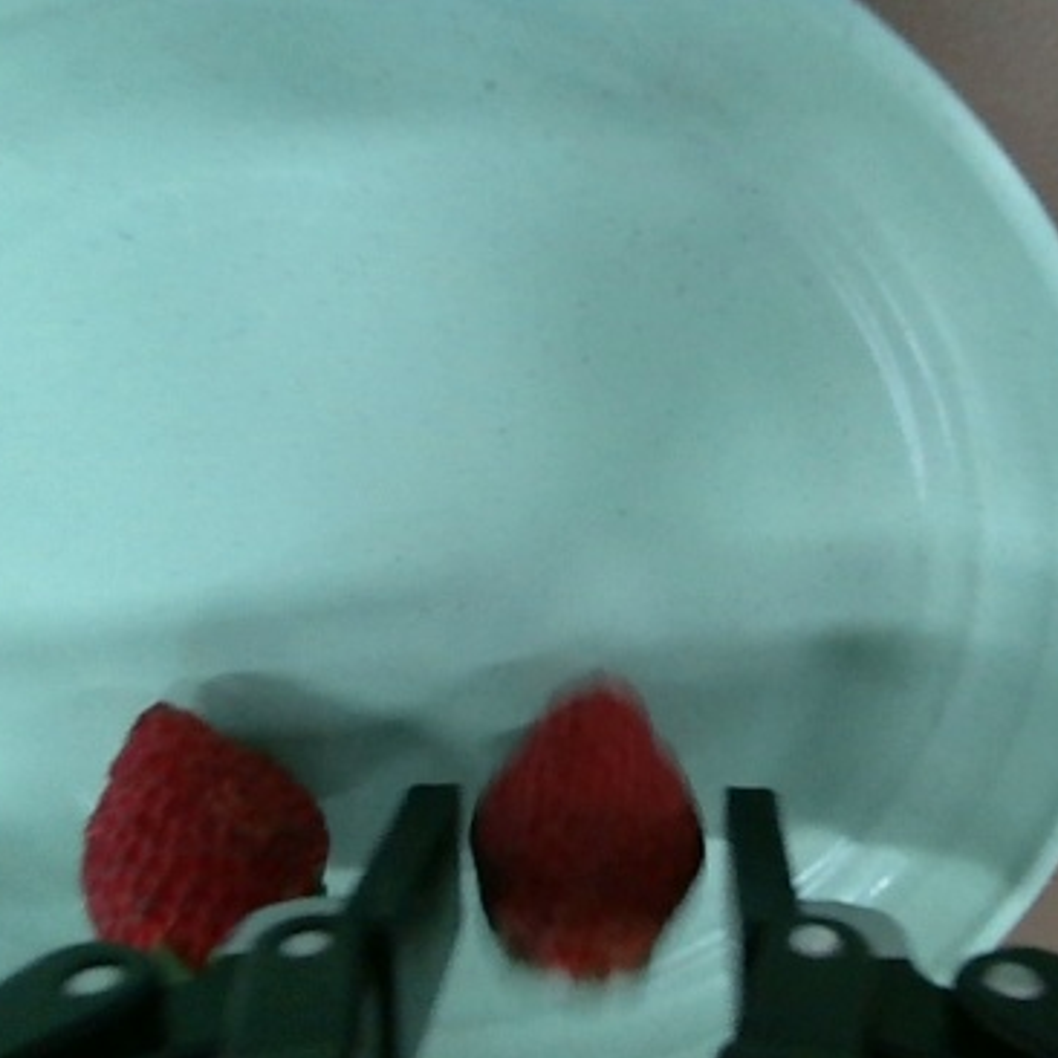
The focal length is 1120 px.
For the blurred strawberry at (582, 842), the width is 1 inch.
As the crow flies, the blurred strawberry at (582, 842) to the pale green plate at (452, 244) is 3 inches.
